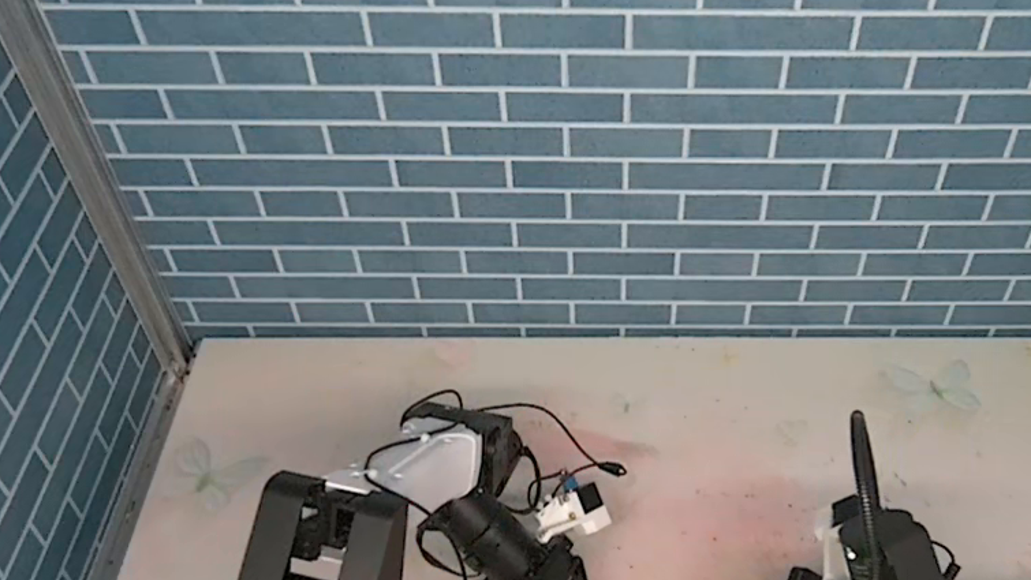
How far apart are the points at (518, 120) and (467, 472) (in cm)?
41.5
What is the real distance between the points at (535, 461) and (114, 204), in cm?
54.9
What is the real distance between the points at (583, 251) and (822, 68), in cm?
33.3
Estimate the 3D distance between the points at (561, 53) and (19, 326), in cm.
58.0
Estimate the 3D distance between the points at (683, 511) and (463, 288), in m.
0.38
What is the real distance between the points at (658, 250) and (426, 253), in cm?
26.9
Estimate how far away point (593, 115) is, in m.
1.02
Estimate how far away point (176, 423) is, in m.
1.17
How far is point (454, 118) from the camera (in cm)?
102.5
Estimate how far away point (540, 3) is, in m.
0.93
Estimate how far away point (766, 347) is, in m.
1.25
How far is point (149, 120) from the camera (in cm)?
103.0
